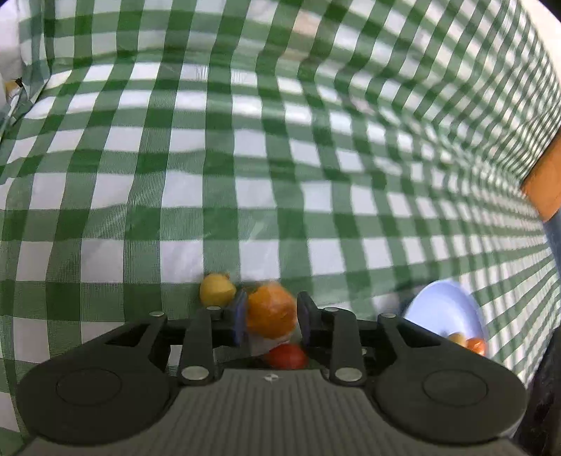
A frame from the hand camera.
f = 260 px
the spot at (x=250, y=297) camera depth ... 17.2 cm
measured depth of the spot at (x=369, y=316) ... 22.0 cm
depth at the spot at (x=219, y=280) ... 17.0 cm
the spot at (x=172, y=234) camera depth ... 18.4 cm
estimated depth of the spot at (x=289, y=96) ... 29.2 cm
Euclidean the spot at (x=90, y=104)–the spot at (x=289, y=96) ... 23.4 cm
